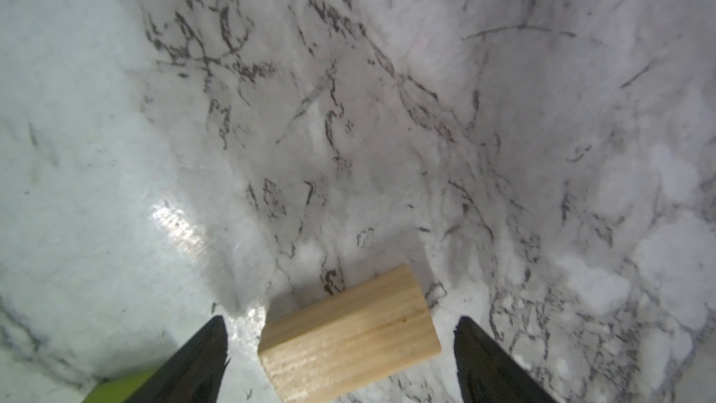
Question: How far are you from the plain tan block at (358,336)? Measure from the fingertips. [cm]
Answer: 0.8

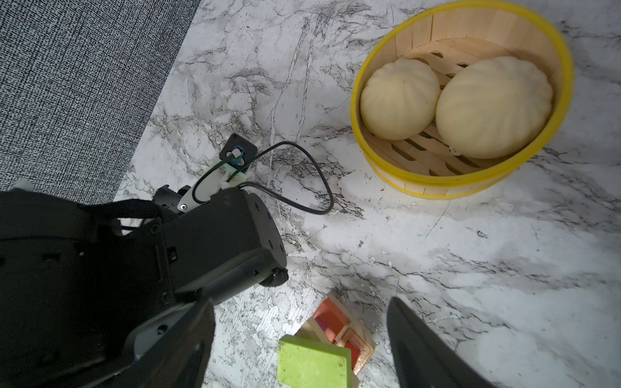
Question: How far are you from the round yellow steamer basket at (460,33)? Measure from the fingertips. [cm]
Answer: 28.2

